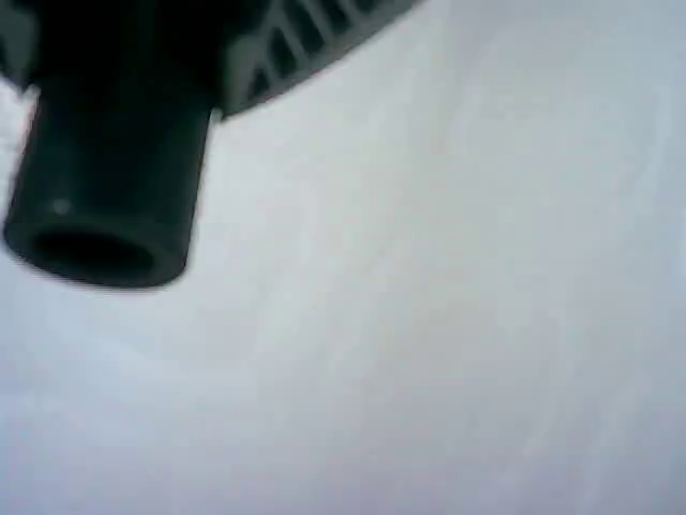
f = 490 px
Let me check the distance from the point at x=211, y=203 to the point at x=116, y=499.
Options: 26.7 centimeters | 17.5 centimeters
17.5 centimeters

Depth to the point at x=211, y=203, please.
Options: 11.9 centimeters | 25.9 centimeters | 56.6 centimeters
25.9 centimeters

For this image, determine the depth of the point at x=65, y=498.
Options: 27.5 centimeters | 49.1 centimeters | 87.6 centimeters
27.5 centimeters

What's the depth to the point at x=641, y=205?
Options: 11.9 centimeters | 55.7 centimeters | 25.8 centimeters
25.8 centimeters

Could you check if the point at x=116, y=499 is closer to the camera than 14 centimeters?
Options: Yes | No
No

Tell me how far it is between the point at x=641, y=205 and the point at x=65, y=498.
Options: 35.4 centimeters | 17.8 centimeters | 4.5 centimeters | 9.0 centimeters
35.4 centimeters

